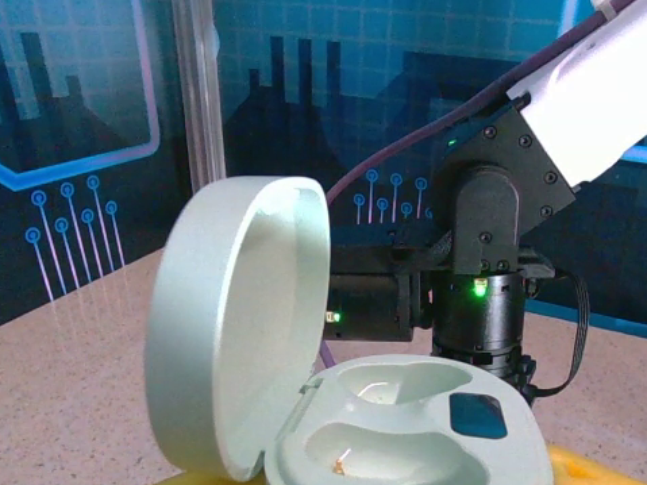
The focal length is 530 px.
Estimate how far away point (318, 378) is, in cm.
9.2
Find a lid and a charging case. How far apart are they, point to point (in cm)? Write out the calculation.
Lid: pixel (237, 314), depth ≈ 7.9 cm
Charging case: pixel (405, 465), depth ≈ 7.3 cm
Gap in the image plane ≈ 3.3 cm
Depth gap = 7.9 − 7.3 = 0.6 cm
Distance = √(gap in the image plane² + depth gap²) = √(3.3² + 0.6²) = 3.4 cm
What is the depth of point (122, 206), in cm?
70.5
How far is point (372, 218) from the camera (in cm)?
76.8
